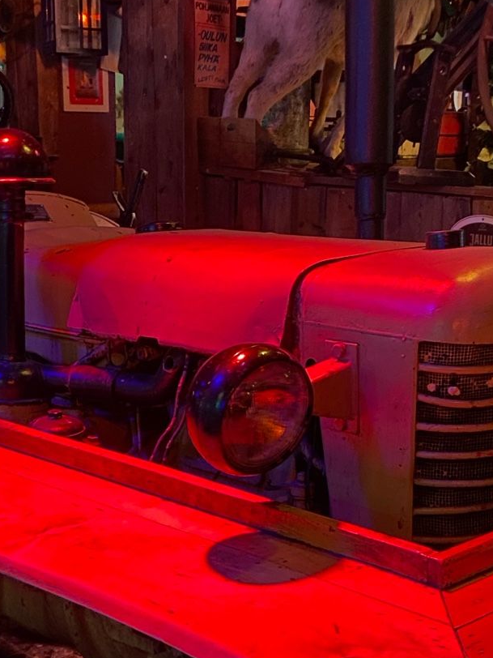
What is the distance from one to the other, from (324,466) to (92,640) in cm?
56

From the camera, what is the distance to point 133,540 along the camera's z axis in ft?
6.02

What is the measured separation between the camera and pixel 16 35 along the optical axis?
485 inches

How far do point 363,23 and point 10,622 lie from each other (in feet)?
5.21

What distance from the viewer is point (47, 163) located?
2639mm

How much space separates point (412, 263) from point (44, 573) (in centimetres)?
87

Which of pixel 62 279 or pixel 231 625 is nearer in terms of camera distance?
pixel 231 625

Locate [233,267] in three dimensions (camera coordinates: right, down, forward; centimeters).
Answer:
(-3, -13, 236)

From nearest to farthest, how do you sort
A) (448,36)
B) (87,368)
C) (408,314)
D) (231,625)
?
1. (231,625)
2. (408,314)
3. (87,368)
4. (448,36)

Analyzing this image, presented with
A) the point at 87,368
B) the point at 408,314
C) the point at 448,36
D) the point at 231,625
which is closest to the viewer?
the point at 231,625

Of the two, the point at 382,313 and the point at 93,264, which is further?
the point at 93,264

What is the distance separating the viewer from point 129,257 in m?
2.62

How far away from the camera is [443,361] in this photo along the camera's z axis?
189 centimetres

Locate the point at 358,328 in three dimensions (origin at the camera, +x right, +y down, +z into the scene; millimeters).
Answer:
(199, 1, 2005)

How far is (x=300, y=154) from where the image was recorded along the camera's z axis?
6080mm

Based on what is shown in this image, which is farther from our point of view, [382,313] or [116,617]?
[382,313]

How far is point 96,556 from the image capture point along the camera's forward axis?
175 cm

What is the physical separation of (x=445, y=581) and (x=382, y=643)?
0.72 ft

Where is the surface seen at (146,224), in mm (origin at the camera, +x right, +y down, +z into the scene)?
(-309, -321, 3555)

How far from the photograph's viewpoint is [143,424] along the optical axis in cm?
257

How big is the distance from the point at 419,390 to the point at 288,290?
39cm

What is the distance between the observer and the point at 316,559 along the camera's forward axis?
1.76m

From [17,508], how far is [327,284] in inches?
27.1
